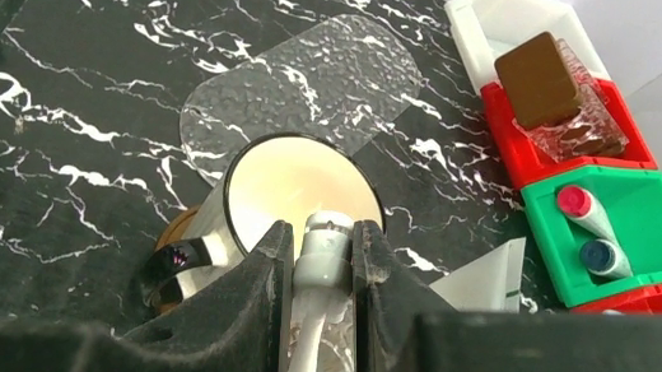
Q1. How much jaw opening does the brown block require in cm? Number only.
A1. 5.7

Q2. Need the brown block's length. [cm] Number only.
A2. 8.1

